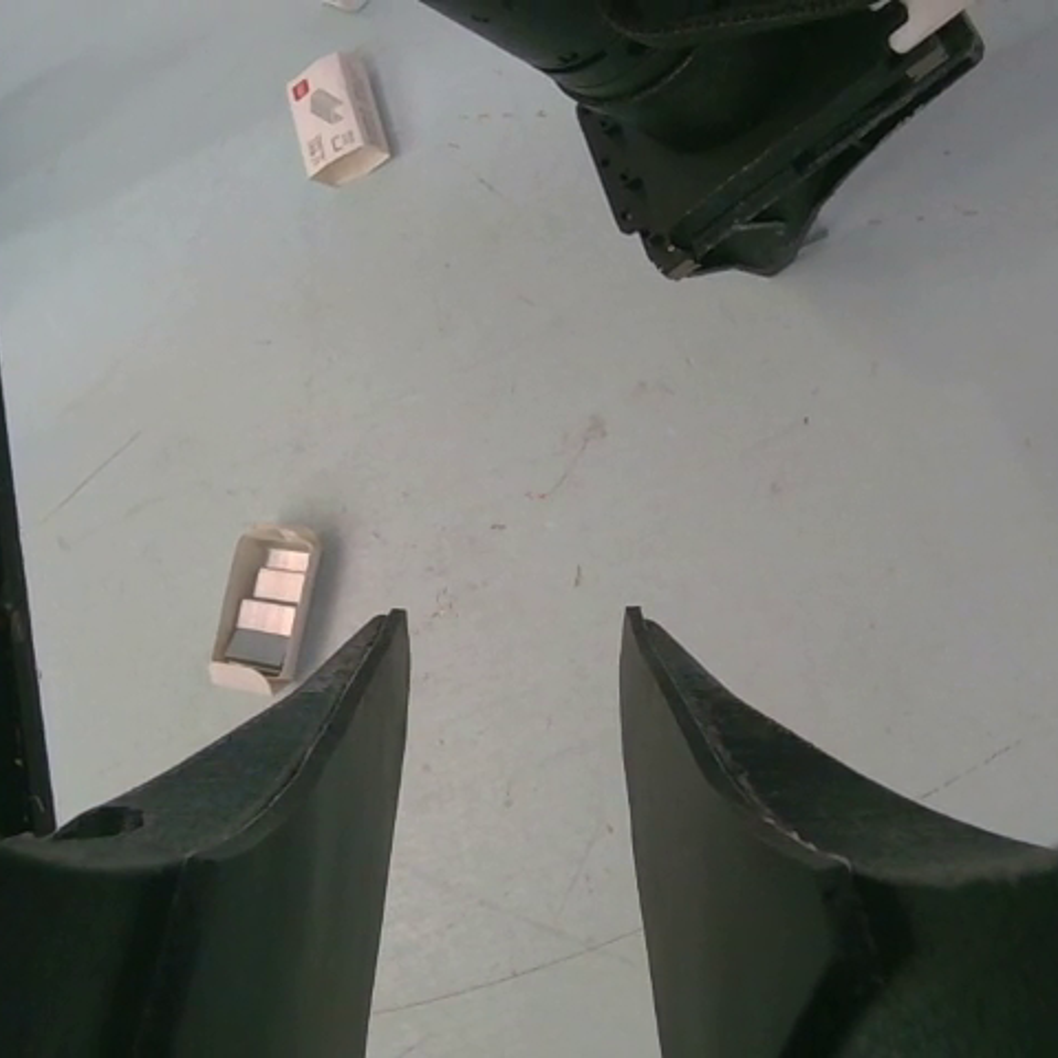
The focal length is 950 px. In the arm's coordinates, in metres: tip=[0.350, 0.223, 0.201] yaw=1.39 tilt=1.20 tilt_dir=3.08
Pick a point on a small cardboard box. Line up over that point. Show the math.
Small cardboard box: at (329, 93)
Spot straight below the gripper: (681, 728)
Offset right in the image ≈ -0.138 m
Offset up in the image ≈ 0.276 m
Image right, in the arm's axes = (cos(yaw), sin(yaw)) = (cos(1.39), sin(1.39)) = (0.180, 0.984)
Image up, in the arm's axes = (-sin(yaw), cos(yaw)) = (-0.984, 0.180)
Move = offset right · image right + offset up · image up = -0.138 · (0.180, 0.984) + 0.276 · (-0.984, 0.180) = (-0.296, -0.086) m
New position = tip + move = (0.350, 0.223) + (-0.296, -0.086) = (0.054, 0.137) m
Distance to move = √((-0.296)² + (-0.086)²) = 0.308 m
Lined up to begin with (within 0.02 m)? 0.308 ≥ 0.02, so no
